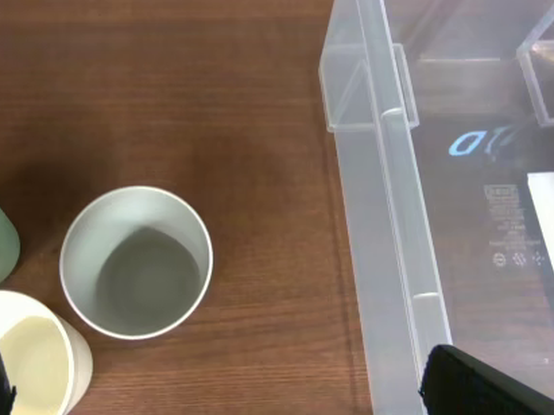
With depth held fixed, what translation aligns the gripper with the container located at x=484, y=66? Spell it out.
right two hundred nineteen millimetres, then up twenty-six millimetres
Going 600 millimetres along the direction the fingers point: short of the container located at x=484, y=66 still?
no
Estimate how much forward motion is left before the fingertips come level with the white cup located at x=136, y=253. Spell it out.
one hundred eighty-seven millimetres
left or right of the jaws: the white cup located at x=136, y=253
left
